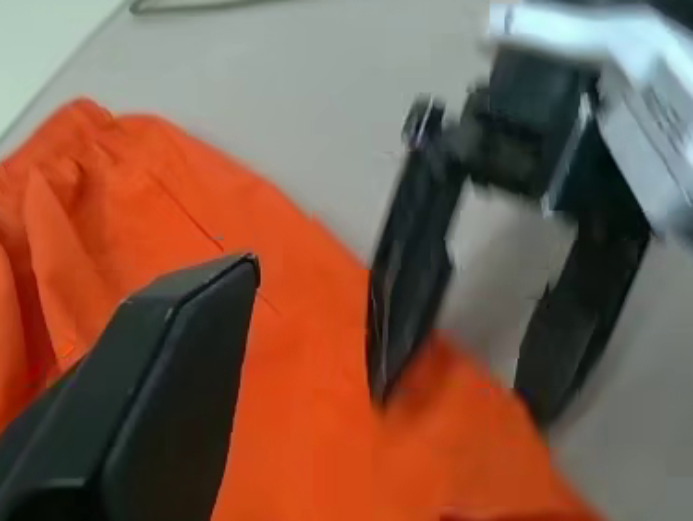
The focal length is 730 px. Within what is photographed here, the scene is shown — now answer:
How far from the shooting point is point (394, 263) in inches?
8.66

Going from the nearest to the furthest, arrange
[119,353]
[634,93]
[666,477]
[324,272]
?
[119,353] < [634,93] < [666,477] < [324,272]

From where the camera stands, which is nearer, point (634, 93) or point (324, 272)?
point (634, 93)

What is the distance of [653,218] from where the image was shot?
0.459 ft

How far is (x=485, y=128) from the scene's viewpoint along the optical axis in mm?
194

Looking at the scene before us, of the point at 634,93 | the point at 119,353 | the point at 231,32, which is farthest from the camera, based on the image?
the point at 231,32

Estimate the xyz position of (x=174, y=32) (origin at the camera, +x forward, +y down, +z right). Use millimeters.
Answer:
(502, -154, -114)

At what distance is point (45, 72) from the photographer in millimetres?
502

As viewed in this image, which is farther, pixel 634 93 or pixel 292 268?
pixel 292 268

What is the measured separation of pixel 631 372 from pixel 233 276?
0.192m

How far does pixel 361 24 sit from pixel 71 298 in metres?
0.247

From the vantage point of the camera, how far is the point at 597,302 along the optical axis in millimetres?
213

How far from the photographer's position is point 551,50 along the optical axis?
6.87 inches

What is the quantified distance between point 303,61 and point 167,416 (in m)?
0.390

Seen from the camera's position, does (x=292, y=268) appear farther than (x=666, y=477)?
Yes

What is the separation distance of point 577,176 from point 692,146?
5.2cm

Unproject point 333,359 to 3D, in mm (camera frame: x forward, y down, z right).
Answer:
(274, 36, -4)

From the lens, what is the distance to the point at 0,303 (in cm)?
32.5

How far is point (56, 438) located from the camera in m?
0.067

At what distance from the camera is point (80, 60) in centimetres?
50.4

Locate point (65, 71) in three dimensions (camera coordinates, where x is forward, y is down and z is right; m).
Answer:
(0.497, -0.125, -0.183)

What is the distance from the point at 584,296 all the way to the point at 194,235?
0.190 metres

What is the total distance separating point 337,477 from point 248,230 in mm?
129
